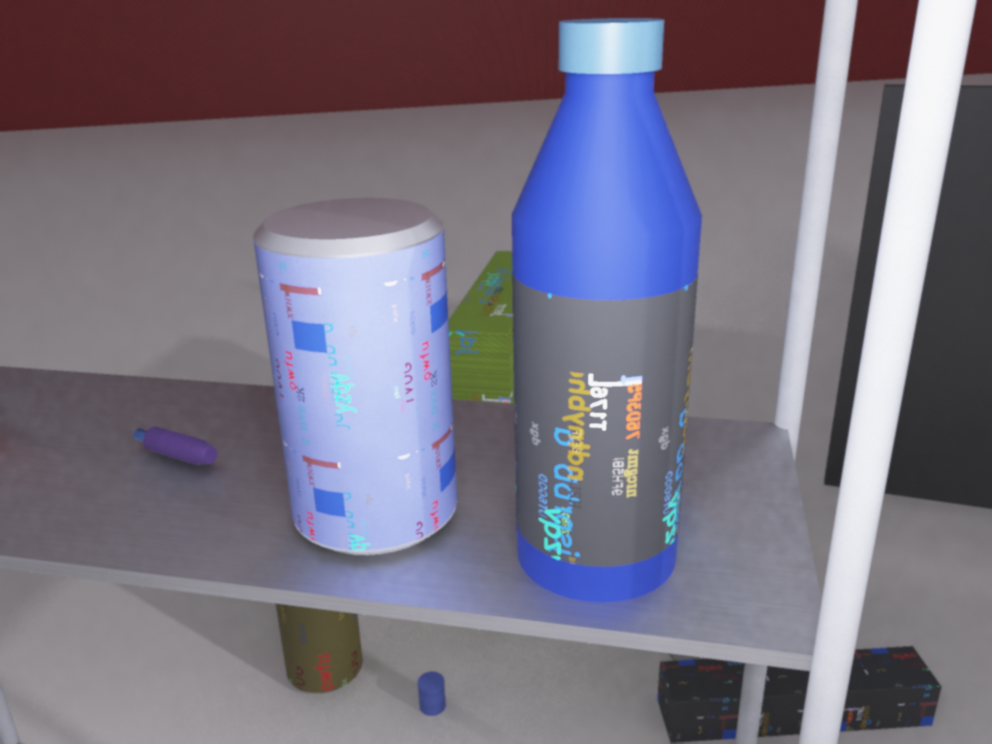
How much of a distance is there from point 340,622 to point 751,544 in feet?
1.379

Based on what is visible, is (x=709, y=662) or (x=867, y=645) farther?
(x=867, y=645)

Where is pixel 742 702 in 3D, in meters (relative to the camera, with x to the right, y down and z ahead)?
(0.137, 0.184, 0.486)

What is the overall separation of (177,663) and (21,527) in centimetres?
42.3

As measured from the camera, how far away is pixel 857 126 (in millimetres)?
3121

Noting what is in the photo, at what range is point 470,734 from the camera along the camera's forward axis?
64.9cm

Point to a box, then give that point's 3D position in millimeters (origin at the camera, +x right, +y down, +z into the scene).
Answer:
(870,700), at (272, 239, 632)

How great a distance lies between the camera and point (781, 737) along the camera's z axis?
640 mm

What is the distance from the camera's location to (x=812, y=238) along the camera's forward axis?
1.222 ft

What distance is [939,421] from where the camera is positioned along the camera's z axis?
755 mm

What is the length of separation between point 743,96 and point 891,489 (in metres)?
3.518

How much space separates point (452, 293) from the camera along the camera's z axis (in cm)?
156.6

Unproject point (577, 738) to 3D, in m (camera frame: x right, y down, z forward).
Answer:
(0.061, 0.271, 0.644)

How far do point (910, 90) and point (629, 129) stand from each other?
74 millimetres

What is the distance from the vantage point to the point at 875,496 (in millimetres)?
242

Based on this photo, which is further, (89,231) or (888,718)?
(89,231)

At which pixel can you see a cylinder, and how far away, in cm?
(431, 693), 65.7 cm

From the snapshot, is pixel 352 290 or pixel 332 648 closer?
pixel 352 290

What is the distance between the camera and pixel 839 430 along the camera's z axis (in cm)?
78.8
